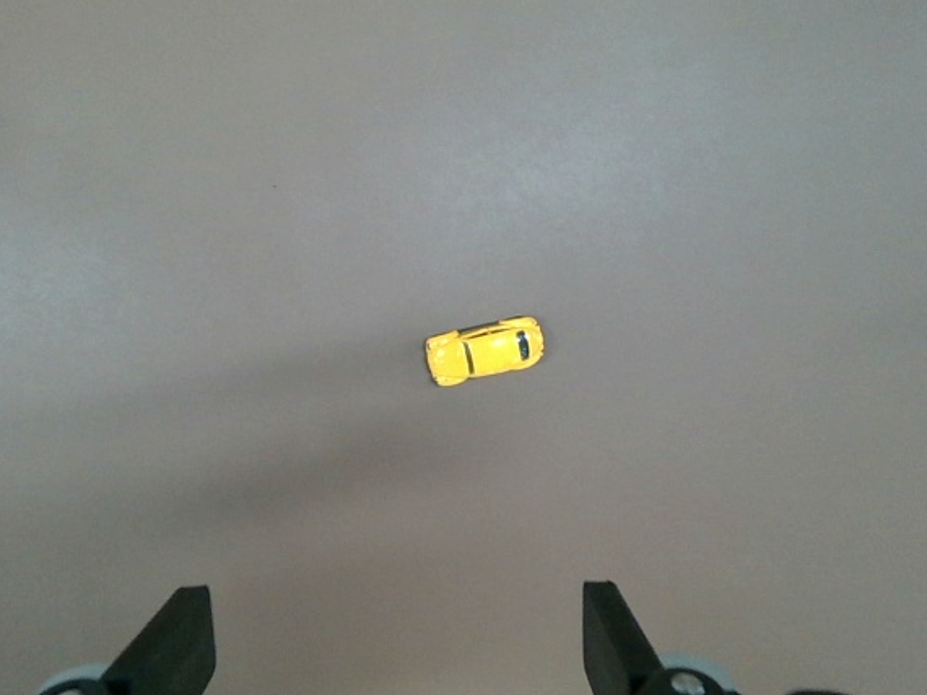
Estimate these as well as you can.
Exercise: find the lateral displacement from the fingertips to the yellow car. In inches, please.
2.8 inches right
How far forward must the end effector still travel before its fingertips draw even with the yellow car (inches)?
15.7 inches
In image space from the wrist cam, does the gripper go up or down toward the yellow car?
up
